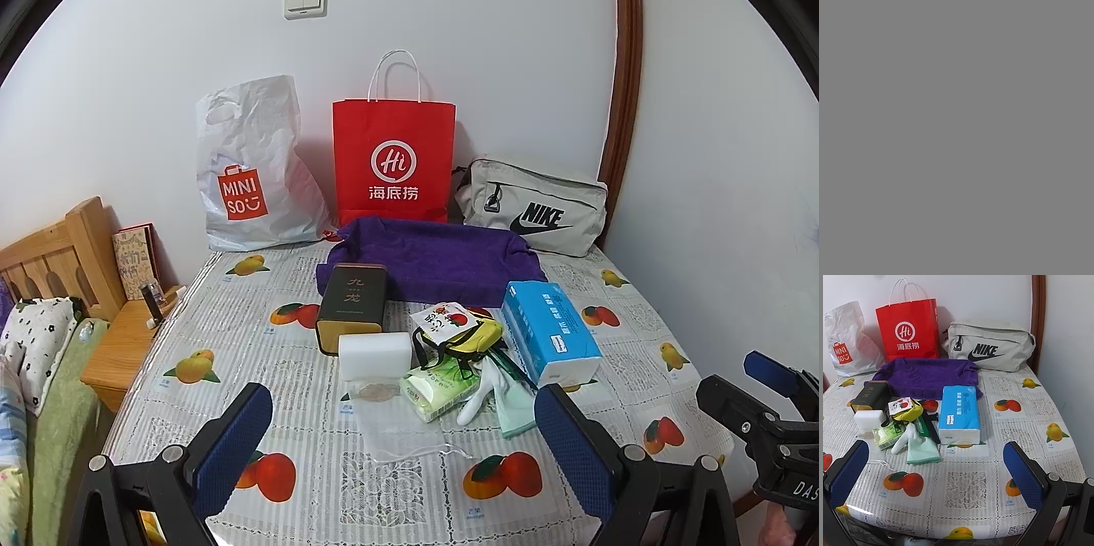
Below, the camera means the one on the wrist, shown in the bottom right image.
Does the blue tissue pack at pixel x=959, y=414 fit in 1.6 in of space side to side?
no
Of the two, the dark tin at pixel x=873, y=397 and the yellow pouch at pixel x=911, y=414, which is closest to the camera?
the yellow pouch
In this picture, how far from the camera is the white glove at pixel x=905, y=437?
13.2 in
I need to know which is nearer the camera, the green wet-wipe pack at pixel x=886, y=438 or the purple towel at pixel x=927, y=377.
the green wet-wipe pack
